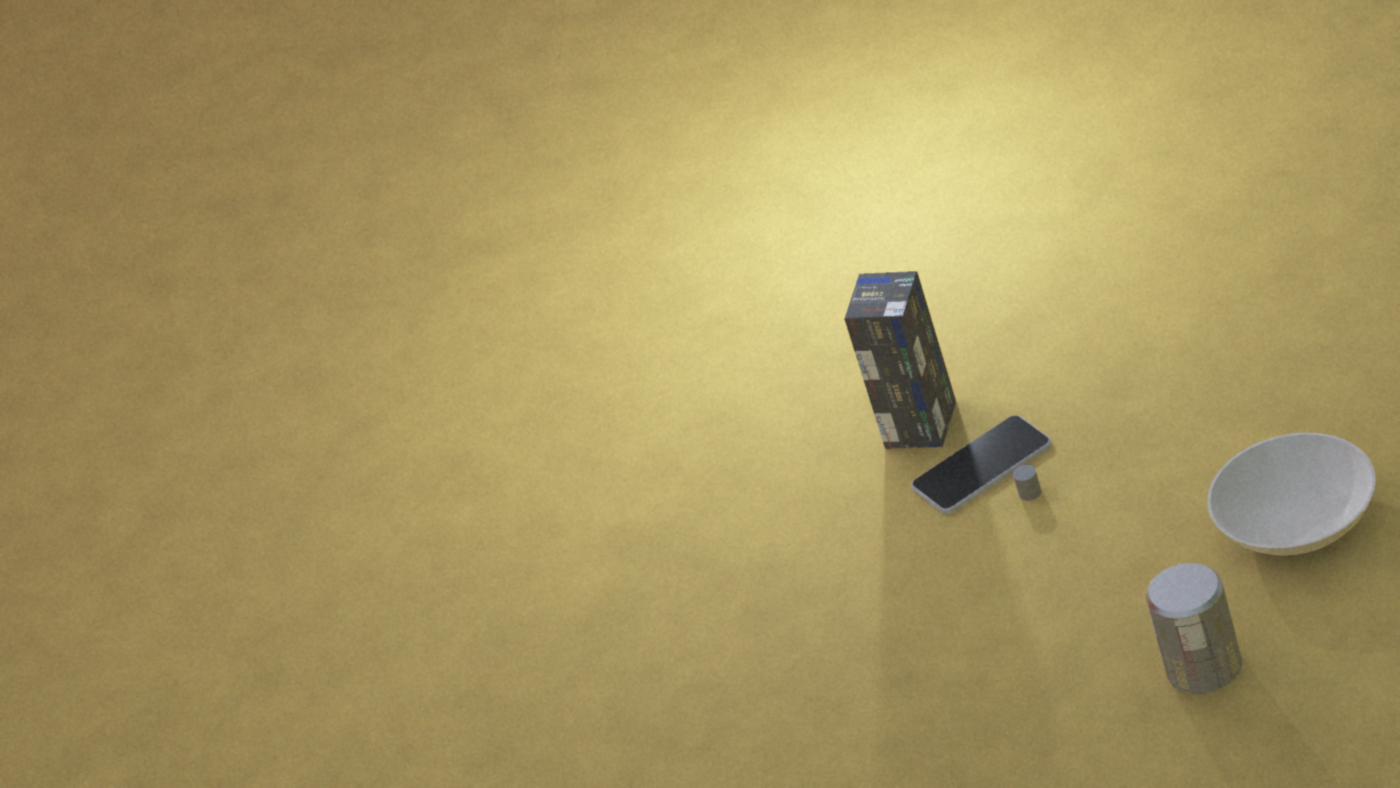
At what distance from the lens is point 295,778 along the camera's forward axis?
4.749 meters

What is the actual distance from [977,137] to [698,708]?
0.897 m

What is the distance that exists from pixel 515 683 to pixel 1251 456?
77.5 centimetres

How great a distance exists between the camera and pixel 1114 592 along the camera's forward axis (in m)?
4.642

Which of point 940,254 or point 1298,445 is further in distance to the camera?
point 940,254

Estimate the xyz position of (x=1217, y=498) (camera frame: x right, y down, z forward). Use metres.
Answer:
(0.511, 0.103, 4.656)

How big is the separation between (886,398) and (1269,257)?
452 mm

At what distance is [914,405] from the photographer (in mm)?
4845

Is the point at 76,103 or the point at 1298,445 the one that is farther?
the point at 76,103

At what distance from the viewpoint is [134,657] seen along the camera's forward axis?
16.270 feet

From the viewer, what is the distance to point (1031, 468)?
4.771 m

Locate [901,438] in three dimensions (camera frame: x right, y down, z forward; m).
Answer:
(0.208, 0.046, 4.881)

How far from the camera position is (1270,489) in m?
4.683

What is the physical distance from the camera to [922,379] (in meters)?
4.818

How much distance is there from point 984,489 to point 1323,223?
1.639 ft

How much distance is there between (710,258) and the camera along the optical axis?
5223 mm

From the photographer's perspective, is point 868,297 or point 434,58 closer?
point 868,297
